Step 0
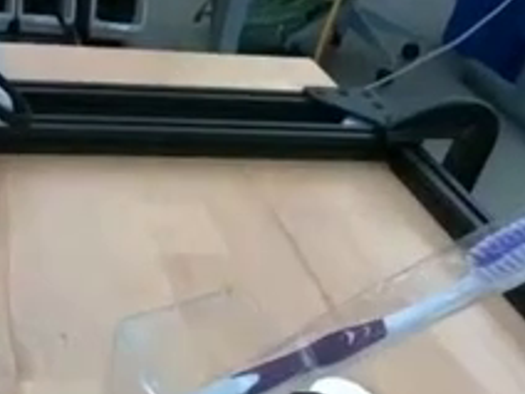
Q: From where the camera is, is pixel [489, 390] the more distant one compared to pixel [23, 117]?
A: No
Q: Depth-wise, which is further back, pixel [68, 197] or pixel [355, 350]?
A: Pixel [68, 197]
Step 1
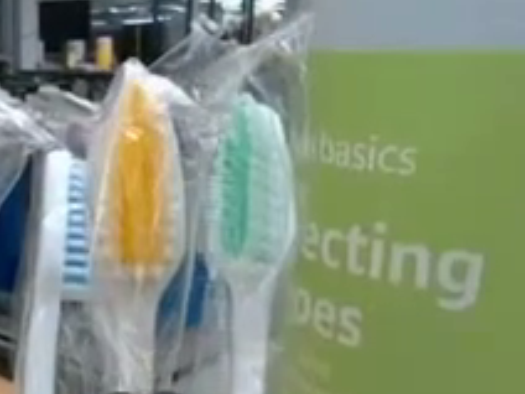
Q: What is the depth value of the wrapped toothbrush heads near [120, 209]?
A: 0.113 m
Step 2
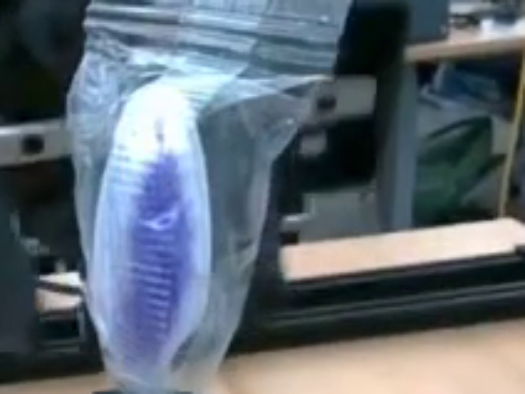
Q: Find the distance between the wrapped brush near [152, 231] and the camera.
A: 0.091 m
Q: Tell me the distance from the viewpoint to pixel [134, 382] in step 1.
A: 0.103 m
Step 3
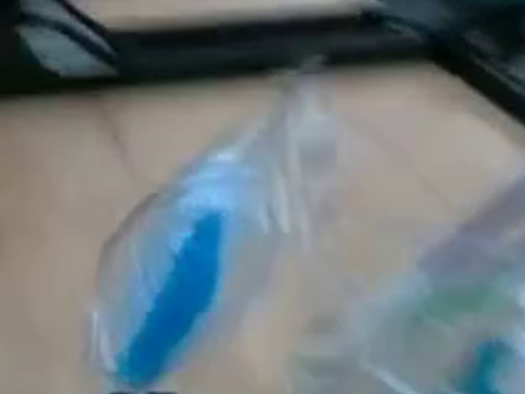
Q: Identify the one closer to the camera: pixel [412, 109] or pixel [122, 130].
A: Pixel [122, 130]
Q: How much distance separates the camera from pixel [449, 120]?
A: 0.640 m
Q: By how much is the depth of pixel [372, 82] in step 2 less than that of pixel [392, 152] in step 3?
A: 0.353 m
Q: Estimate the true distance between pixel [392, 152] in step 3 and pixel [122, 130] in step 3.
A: 0.183 m
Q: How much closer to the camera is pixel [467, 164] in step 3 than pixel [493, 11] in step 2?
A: 1.800 m
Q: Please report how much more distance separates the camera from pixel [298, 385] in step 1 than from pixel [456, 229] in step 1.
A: 0.034 m
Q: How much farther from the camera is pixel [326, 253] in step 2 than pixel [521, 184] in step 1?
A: 0.556 m
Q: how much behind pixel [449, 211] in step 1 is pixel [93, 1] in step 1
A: 5.050 m
